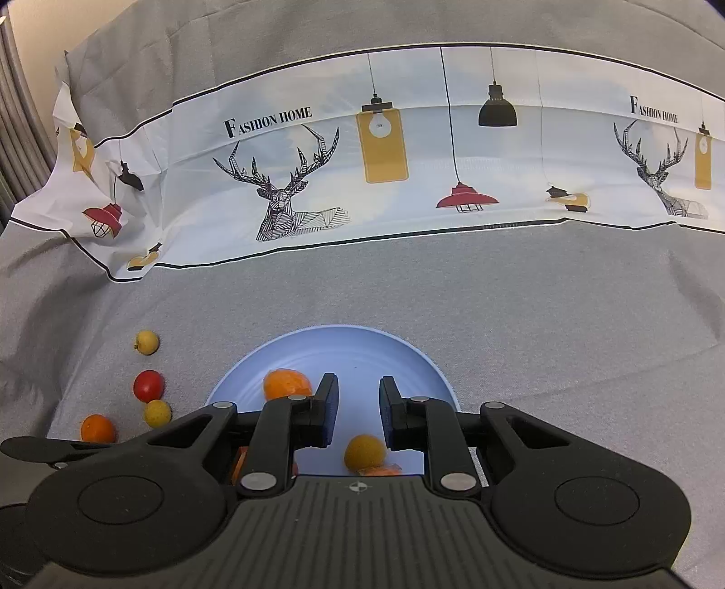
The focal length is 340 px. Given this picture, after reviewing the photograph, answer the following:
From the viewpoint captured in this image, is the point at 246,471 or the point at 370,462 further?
the point at 370,462

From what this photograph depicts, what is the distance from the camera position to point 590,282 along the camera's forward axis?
11.34 inches

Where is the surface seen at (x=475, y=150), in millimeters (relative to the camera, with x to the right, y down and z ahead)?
(163, -217, 428)

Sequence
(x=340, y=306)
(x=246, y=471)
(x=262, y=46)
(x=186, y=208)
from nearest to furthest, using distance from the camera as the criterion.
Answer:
(x=246, y=471) < (x=340, y=306) < (x=262, y=46) < (x=186, y=208)

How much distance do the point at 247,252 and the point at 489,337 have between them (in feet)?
0.99

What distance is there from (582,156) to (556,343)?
34.2 centimetres

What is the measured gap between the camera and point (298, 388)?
243 mm

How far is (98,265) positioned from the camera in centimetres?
38.2

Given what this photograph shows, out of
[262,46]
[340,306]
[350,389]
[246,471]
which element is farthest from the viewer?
[262,46]

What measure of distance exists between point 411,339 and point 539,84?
0.40 metres

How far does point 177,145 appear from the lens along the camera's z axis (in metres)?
0.43

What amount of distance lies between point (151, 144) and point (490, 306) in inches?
21.15

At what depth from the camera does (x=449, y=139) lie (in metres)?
0.42

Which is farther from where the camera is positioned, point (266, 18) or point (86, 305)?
point (86, 305)

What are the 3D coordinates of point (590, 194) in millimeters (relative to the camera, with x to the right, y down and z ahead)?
(310, -146, 363)

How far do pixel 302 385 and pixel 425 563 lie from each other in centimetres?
21.6

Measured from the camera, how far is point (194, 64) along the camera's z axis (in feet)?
1.18

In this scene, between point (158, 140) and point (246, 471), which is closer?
point (246, 471)

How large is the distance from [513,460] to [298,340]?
237mm

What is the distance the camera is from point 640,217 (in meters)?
0.34

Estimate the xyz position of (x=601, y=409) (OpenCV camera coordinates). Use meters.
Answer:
(0.190, 0.084, 0.208)

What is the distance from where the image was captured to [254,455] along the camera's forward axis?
6.7cm

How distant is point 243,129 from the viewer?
42.7 centimetres
